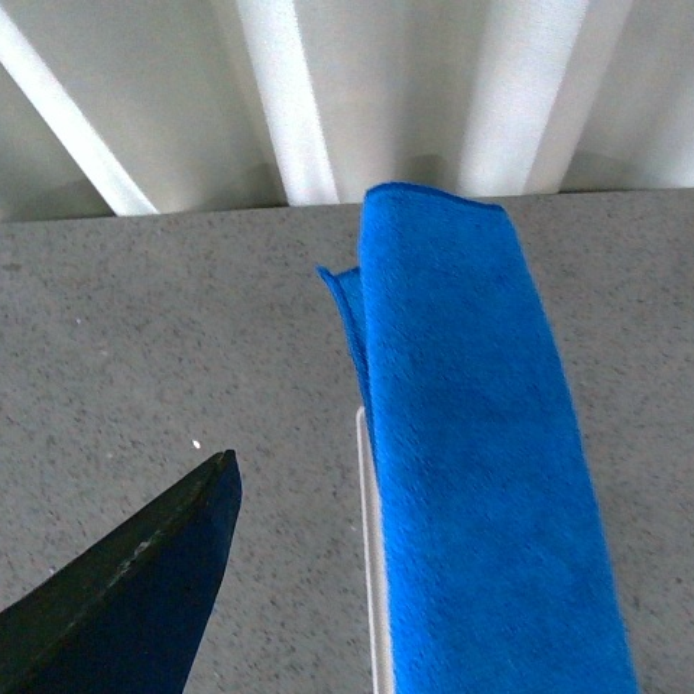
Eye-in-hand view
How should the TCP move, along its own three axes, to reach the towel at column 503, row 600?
Move the gripper 0.9 inches right, 4.1 inches down and 2.1 inches forward.

